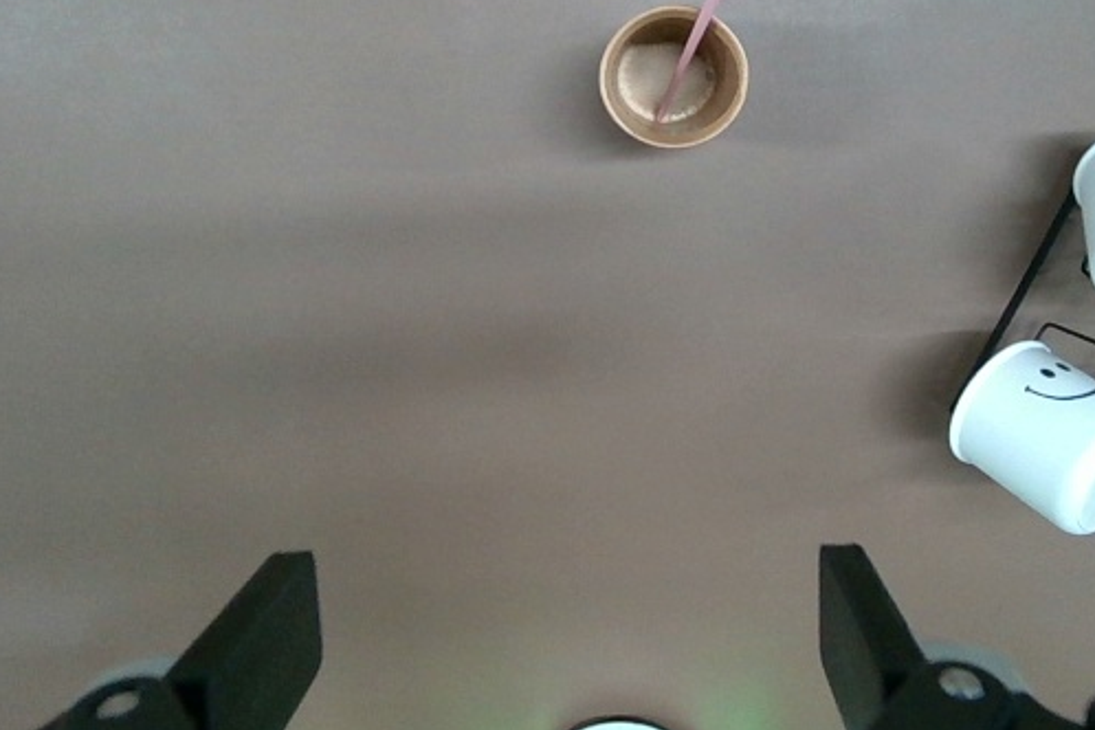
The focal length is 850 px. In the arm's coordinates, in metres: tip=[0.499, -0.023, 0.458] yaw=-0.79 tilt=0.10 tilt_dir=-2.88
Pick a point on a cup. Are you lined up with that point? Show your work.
Cup: pixel (1043, 427)
Going straight down, the gripper lands at: (638, 204)
Error right in the image ≈ 0.240 m
Error up in the image ≈ -0.113 m
Image right, in the arm's axes = (cos(yaw), sin(yaw)) = (cos(-0.79), sin(-0.79)) = (0.704, -0.710)
Image up, in the arm's axes = (-sin(yaw), cos(yaw)) = (0.710, 0.704)
Move = error right × image right + error up × image up = 0.240 × (0.704, -0.710) + (-0.113) × (0.710, 0.704) = (0.089, -0.250) m
Goal = tip + move = (0.499, -0.023) + (0.089, -0.250) = (0.588, -0.273) m
Length of the move = √(0.089² + (-0.250)²) = 0.265 m
Lined up (within 0.02 m)? 0.265 ≥ 0.02, so no
